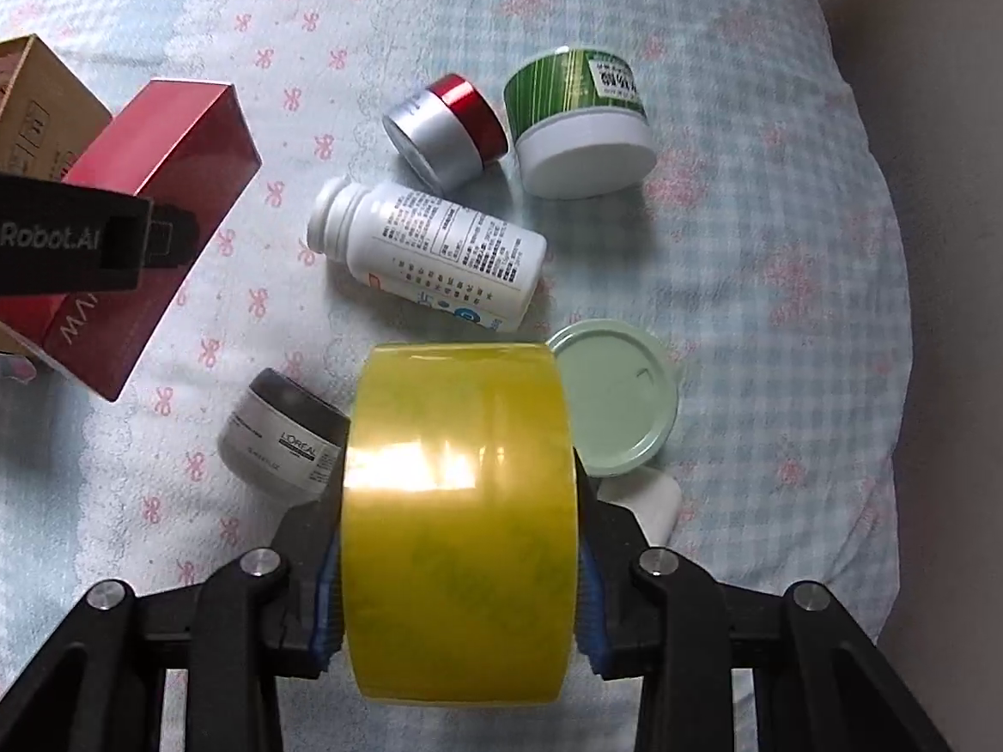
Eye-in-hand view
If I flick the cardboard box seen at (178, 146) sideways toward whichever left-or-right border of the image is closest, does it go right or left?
left
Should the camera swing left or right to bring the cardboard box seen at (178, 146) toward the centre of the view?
left
